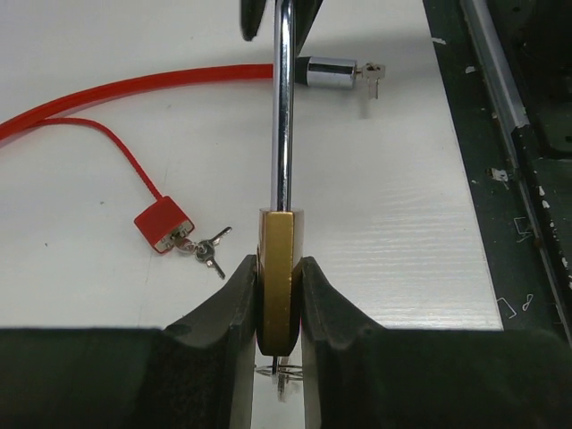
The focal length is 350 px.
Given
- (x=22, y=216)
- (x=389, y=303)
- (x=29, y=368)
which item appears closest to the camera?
(x=29, y=368)

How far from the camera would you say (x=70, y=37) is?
1.318ft

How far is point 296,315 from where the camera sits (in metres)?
0.112

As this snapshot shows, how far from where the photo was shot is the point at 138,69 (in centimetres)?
35.9

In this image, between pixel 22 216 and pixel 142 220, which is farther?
pixel 22 216

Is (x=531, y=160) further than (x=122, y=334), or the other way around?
(x=531, y=160)

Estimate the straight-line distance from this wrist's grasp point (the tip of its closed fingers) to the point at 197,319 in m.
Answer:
0.071

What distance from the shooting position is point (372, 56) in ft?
1.035

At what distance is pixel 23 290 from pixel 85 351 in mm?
307

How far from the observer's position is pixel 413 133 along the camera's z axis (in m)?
0.274

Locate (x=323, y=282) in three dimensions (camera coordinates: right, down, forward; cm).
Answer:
(1.1, 2.0, 10.9)

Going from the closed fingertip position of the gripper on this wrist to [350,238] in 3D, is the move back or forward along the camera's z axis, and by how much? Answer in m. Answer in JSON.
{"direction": "forward", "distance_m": 0.097}

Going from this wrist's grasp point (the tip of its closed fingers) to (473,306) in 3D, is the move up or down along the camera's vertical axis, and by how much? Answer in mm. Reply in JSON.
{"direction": "down", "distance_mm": 35}

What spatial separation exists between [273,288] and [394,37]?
1.004ft

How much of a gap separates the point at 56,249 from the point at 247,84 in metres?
0.218

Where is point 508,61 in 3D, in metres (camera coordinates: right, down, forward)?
(0.184, -0.133, 0.288)

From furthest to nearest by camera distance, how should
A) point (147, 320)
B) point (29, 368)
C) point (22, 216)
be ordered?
1. point (22, 216)
2. point (147, 320)
3. point (29, 368)

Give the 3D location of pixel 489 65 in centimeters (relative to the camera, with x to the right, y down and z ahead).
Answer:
(17.5, -13.5, 30.0)

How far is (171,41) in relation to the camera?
370 mm

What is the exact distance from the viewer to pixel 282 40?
0.113 meters

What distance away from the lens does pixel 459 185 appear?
0.250m

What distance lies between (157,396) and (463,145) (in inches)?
12.04

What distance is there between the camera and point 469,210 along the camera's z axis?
0.242 metres

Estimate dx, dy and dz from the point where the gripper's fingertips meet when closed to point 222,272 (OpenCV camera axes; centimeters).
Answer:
(-4.3, 1.9, 10.1)

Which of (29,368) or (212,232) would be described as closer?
(29,368)

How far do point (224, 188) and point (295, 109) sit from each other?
0.094 meters
